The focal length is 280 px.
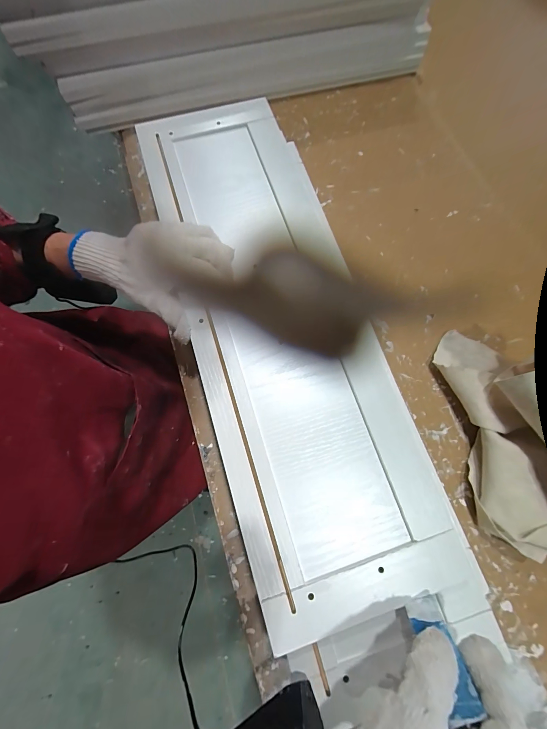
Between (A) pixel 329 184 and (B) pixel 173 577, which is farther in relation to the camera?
(B) pixel 173 577

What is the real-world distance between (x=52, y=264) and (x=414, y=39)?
2.139 feet

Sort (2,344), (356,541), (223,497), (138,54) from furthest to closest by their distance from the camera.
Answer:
(138,54)
(223,497)
(356,541)
(2,344)

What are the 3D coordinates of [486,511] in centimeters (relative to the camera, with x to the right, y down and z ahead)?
(23.1, 15.9, 30.2)

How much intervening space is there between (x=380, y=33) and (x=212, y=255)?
0.52 metres

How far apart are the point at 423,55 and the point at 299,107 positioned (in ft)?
0.75

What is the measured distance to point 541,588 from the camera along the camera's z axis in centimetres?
29.8

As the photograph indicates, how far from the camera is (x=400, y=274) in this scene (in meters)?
0.39

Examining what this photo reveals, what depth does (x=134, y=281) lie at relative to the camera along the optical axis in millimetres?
263

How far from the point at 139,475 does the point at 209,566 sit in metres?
0.89

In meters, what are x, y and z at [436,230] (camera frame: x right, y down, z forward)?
(0.244, -0.201, 0.416)

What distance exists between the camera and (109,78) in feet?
1.36

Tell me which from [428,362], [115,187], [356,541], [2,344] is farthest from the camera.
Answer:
[115,187]

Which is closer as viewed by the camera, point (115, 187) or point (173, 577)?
point (173, 577)

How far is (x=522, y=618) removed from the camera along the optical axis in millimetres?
291

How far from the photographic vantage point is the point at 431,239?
1.351 feet

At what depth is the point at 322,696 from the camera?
0.22 m

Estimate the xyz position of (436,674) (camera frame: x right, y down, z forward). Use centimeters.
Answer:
(10.4, 19.8, 17.7)

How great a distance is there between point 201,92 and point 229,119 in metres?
0.15

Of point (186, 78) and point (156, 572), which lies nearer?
point (186, 78)

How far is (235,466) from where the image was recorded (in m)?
0.26

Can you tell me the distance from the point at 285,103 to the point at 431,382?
51.3cm

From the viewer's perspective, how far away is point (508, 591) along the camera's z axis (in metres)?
0.30
